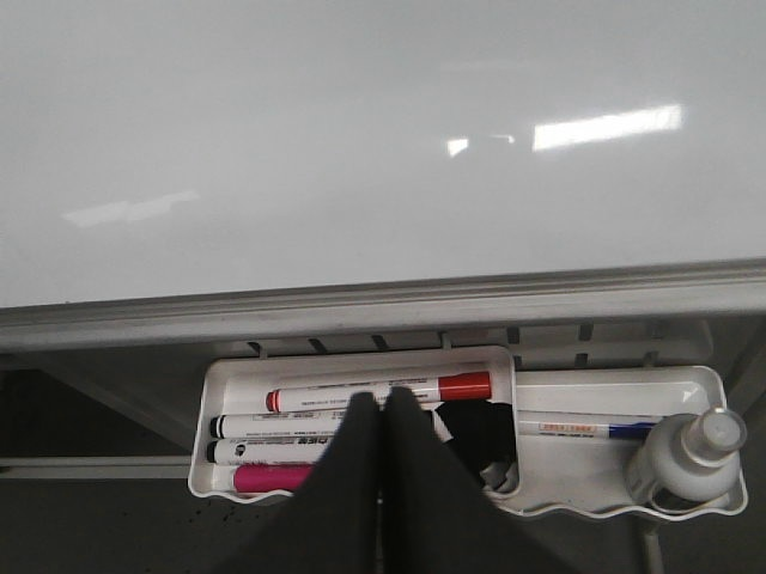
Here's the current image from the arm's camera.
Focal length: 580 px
end effector tip to the marker near (469,385) distance (millimetres): 243
